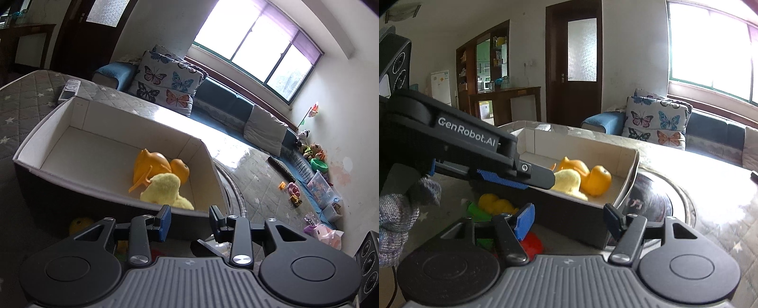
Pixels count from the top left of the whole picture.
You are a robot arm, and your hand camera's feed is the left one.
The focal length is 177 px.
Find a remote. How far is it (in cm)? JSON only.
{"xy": [70, 91], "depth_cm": 35.7}
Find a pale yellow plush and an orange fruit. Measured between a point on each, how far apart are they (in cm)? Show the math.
Pale yellow plush: pixel (165, 187), depth ~ 22.5 cm
Orange fruit: pixel (180, 169), depth ~ 29.2 cm
Difference across the image ~ 2.7 cm
Depth difference = 29.2 - 22.5 = 6.7 cm
Distance = sqrt(difference across the image**2 + depth difference**2) = sqrt(2.7**2 + 6.7**2) = 7.2 cm
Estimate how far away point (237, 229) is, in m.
0.090
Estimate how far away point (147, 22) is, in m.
1.357
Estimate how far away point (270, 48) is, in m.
2.151
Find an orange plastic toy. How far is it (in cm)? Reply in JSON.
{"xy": [151, 163], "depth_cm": 26.1}
